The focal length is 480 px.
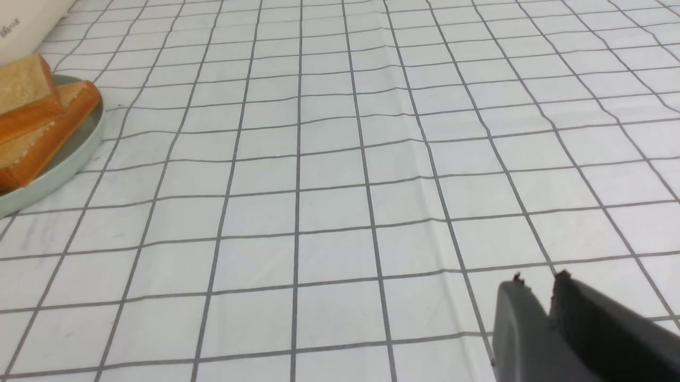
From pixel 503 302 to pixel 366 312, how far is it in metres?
0.163

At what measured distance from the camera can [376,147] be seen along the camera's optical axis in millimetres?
364

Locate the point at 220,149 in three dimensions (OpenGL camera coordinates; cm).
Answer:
(-10.1, 3.9, -37.5)

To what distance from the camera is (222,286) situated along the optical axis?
0.276m

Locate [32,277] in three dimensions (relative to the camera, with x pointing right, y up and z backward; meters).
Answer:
(-0.191, -0.047, -0.290)

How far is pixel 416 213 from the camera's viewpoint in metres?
0.310

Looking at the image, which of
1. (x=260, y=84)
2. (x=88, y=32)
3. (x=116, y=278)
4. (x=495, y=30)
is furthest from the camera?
(x=88, y=32)

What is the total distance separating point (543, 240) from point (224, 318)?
188 mm

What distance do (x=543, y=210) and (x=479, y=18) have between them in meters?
0.299

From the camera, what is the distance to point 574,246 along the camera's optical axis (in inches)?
11.10

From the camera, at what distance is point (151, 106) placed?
42.8 centimetres

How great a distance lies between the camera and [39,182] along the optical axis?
0.333 meters

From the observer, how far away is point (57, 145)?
1.144 ft

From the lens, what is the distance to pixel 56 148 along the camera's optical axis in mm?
347

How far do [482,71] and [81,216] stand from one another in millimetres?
346

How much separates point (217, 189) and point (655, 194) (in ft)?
0.951

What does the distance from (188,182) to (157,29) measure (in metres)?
0.293

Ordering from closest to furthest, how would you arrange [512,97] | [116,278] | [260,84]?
1. [116,278]
2. [512,97]
3. [260,84]

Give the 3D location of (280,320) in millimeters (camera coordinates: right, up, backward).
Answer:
(-37, -64, -257)

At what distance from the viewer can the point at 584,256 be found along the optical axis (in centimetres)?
27.6

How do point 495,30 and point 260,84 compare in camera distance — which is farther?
point 495,30

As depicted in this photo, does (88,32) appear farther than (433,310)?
Yes

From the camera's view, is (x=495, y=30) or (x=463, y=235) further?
(x=495, y=30)
